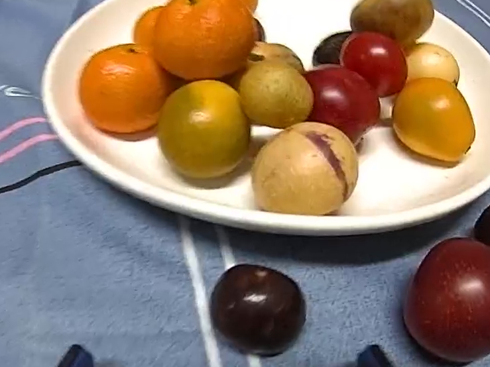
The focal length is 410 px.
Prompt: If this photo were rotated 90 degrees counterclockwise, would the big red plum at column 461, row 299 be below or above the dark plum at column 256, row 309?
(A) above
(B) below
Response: A

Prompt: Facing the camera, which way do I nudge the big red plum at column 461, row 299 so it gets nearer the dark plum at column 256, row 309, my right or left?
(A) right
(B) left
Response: A

